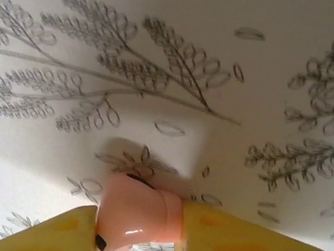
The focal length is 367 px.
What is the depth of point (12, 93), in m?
0.08
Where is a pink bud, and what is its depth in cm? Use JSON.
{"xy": [138, 211], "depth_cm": 8.1}
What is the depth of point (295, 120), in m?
0.07
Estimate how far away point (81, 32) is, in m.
0.07
